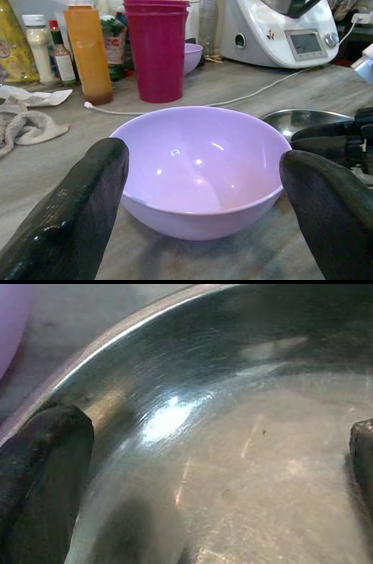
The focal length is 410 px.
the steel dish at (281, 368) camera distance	12.0 cm
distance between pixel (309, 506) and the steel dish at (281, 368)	4.0 cm
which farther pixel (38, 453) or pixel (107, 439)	Pixel (107, 439)
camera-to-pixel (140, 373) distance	11.3 cm
